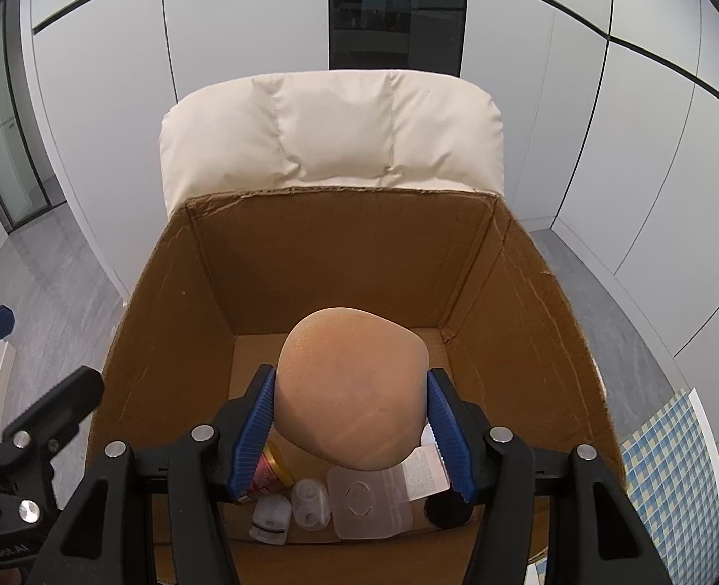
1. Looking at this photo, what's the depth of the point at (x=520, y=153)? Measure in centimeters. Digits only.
97.2
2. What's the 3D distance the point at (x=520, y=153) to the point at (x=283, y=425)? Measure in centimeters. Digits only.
121.6
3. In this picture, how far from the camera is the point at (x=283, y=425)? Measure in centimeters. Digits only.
10.6
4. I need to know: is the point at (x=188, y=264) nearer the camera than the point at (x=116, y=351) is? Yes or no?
no
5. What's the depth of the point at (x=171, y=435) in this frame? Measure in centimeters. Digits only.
19.5
